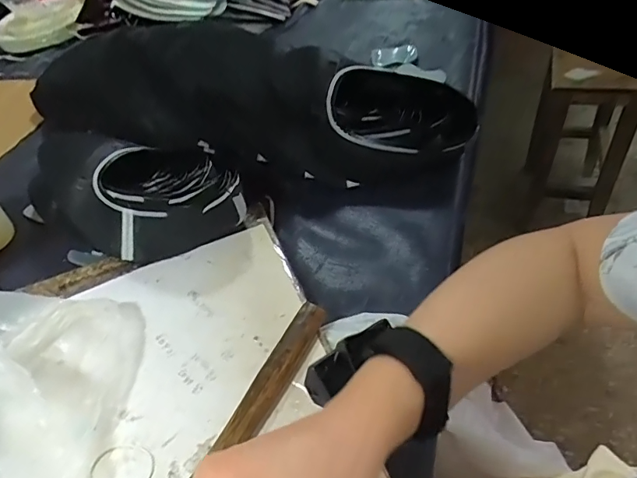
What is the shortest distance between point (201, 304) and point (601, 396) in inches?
40.25

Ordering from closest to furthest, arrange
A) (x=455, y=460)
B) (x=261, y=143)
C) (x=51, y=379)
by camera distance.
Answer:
(x=51, y=379) → (x=455, y=460) → (x=261, y=143)

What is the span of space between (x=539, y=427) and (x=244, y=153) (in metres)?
0.936

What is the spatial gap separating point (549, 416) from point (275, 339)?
0.914 meters

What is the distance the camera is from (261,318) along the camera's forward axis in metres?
0.455

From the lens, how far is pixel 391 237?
516mm

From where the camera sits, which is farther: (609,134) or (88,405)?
(609,134)

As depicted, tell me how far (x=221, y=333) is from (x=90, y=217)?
215 mm

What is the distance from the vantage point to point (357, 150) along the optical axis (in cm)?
54.8

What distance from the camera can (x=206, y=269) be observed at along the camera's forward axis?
0.505 m

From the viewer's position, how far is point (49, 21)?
3.402ft

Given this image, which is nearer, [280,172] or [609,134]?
[280,172]

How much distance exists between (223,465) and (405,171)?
0.435 m

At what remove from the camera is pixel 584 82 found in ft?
3.513

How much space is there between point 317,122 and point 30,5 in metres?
0.888

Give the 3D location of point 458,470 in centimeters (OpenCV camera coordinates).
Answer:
(15.3, 25.3, 51.1)

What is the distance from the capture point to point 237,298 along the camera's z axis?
0.474 metres

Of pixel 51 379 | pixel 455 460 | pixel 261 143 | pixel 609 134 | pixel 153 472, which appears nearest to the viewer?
pixel 153 472

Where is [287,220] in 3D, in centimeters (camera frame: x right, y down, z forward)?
(-3.7, -2.2, 56.2)

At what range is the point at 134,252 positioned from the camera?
0.521 metres

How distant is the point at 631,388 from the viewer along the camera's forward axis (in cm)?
107.3

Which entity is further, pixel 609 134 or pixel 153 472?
pixel 609 134

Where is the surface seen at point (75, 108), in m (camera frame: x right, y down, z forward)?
(-0.373, -0.200, 0.719)
